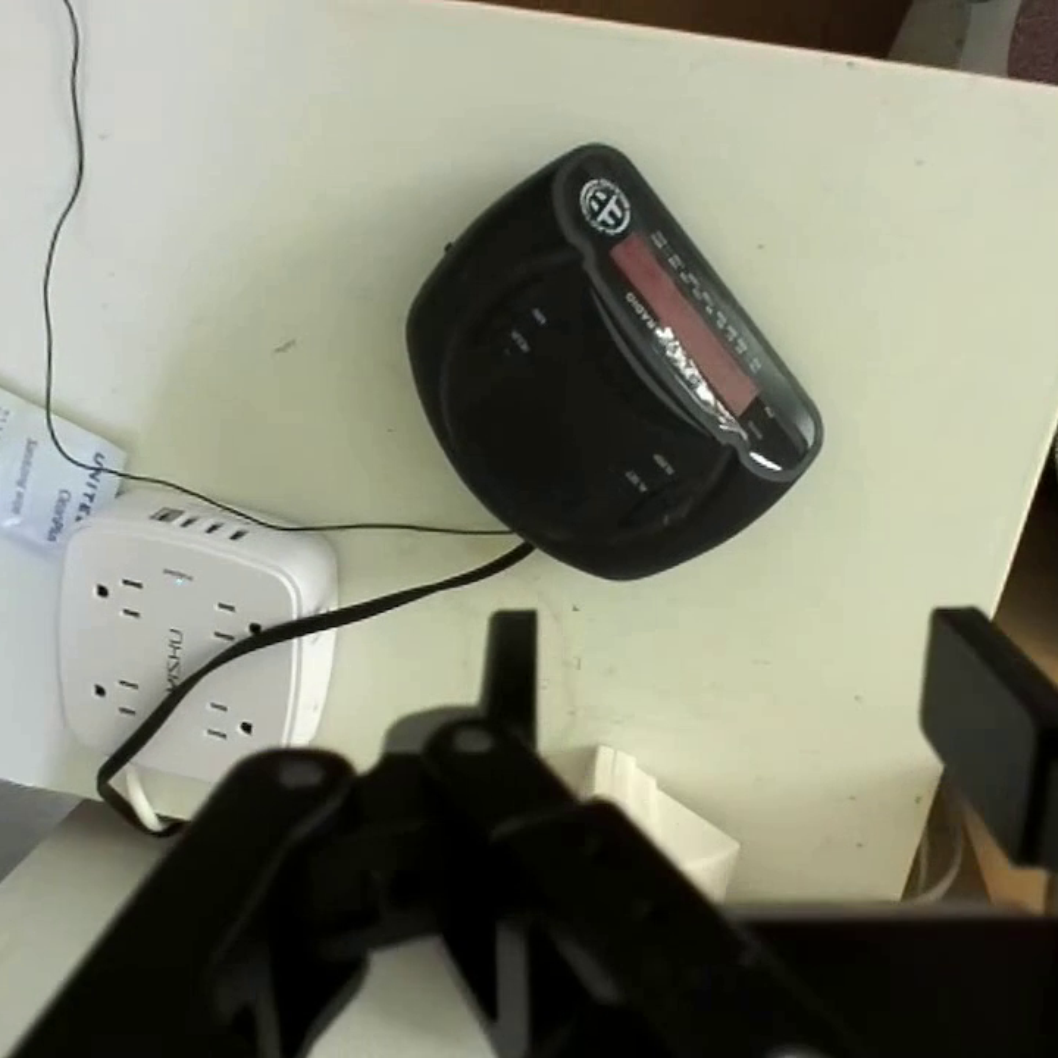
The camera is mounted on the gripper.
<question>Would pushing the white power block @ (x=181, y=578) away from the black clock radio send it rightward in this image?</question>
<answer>no</answer>
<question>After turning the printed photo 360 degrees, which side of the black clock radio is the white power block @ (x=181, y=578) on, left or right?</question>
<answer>left</answer>
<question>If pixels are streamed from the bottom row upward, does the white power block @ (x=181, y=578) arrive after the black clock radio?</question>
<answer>no</answer>
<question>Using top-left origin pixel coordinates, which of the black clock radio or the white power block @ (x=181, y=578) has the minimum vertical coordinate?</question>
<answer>the black clock radio</answer>
